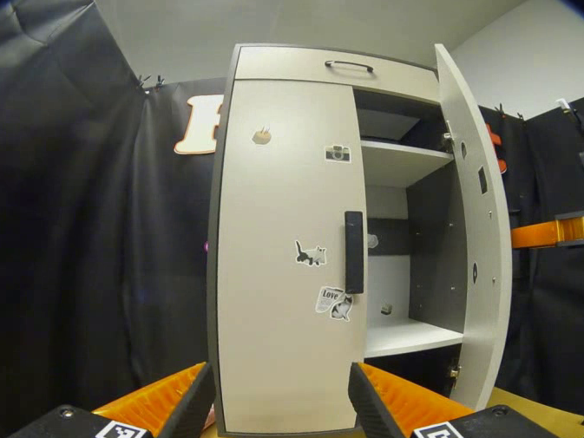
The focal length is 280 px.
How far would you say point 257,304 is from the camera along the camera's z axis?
0.42m

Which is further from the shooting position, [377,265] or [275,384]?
[377,265]

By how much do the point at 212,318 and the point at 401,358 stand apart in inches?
24.84

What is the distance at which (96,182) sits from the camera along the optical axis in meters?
0.68

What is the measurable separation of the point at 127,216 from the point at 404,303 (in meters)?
0.98

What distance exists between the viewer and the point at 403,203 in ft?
2.64

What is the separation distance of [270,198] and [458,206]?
15.78 inches

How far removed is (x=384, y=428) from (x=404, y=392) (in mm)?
31

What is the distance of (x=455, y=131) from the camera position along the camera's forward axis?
50.6cm

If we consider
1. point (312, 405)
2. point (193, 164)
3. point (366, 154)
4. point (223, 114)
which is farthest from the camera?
point (193, 164)

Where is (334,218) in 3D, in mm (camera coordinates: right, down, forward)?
(71, -2, 463)

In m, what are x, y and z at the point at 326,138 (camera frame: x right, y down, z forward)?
(0.065, -0.173, 0.499)

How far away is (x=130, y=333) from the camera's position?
2.543ft

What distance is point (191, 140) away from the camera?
941 mm

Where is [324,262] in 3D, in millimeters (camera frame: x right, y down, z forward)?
(53, 80, 444)

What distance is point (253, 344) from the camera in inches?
15.88

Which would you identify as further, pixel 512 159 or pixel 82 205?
pixel 512 159

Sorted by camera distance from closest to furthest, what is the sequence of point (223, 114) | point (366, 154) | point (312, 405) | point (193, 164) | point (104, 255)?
1. point (312, 405)
2. point (223, 114)
3. point (366, 154)
4. point (104, 255)
5. point (193, 164)

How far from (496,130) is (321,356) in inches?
52.03

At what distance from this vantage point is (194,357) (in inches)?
30.86

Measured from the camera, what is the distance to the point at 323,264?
44.3 centimetres

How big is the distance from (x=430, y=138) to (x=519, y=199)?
2.304 ft

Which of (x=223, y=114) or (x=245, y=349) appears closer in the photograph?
(x=245, y=349)
